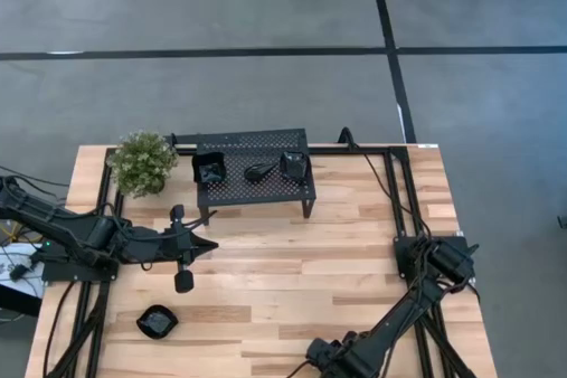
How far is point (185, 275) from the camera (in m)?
0.720
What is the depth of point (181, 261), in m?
0.753
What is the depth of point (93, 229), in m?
0.682
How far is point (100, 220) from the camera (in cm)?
69.0
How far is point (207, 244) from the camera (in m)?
0.795
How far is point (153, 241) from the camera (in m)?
0.647
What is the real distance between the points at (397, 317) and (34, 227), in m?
0.778
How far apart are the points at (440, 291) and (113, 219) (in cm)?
61.4
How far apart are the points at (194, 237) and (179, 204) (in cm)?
7.9
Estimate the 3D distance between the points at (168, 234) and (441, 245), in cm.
51.9
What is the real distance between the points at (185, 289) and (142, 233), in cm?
15.4
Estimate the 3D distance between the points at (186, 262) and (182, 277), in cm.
3.7
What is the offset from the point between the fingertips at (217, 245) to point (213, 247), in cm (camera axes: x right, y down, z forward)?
-0.8, 0.3, -1.5
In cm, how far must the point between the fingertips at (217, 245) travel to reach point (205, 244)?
2.9
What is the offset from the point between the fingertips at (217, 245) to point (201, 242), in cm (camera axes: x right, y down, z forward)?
-3.2, -1.1, -2.7
